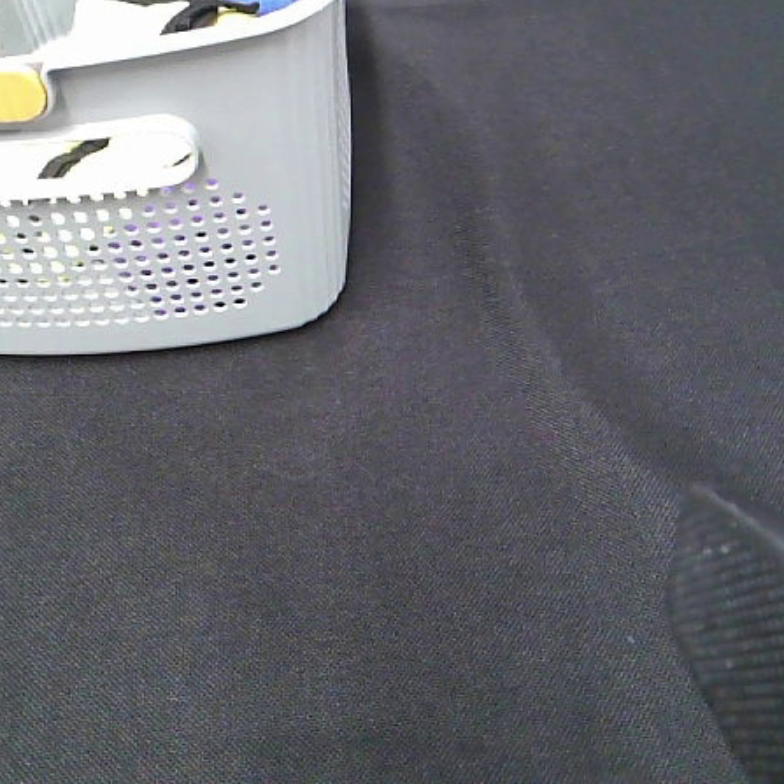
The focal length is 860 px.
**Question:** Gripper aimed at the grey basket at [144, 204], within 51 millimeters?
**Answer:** nope

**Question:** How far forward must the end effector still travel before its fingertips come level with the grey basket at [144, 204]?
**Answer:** 10.6 inches forward.

